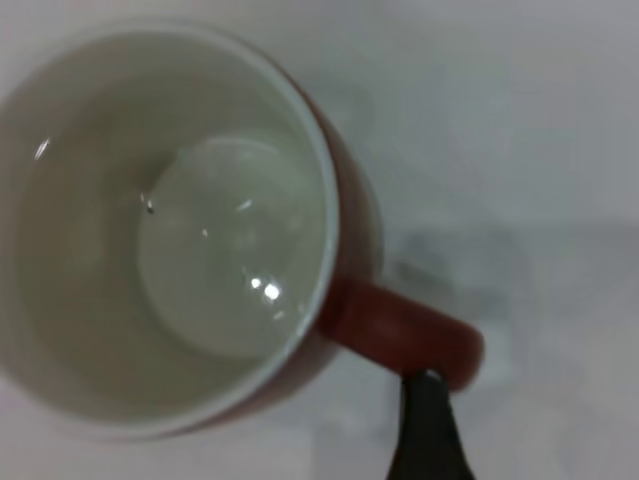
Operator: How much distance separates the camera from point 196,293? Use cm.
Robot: 18.4 cm
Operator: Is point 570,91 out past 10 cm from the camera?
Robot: yes
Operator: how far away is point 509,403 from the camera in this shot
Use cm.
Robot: 17.8 cm
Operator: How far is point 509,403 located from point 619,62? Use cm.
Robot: 10.7 cm
